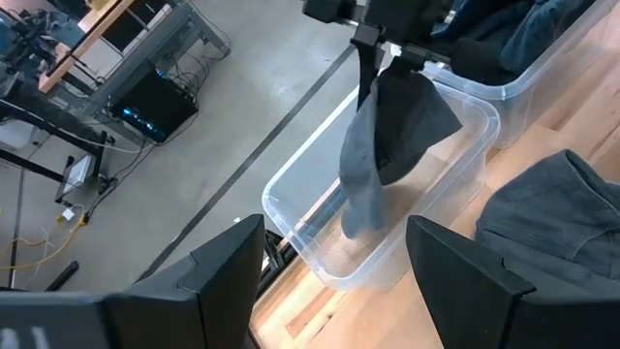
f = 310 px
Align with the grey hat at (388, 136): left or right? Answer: right
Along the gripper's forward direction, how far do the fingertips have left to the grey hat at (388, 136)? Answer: roughly 20.7 cm
